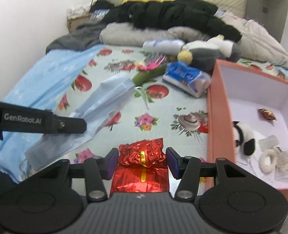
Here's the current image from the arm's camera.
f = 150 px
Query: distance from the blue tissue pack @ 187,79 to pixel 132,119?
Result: about 7.7 inches
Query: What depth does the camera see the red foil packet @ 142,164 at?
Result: about 5.1 inches
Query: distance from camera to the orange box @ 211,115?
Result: about 13.4 inches
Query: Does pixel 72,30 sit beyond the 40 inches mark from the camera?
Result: yes
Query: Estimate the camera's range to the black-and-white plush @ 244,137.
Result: about 10.8 inches
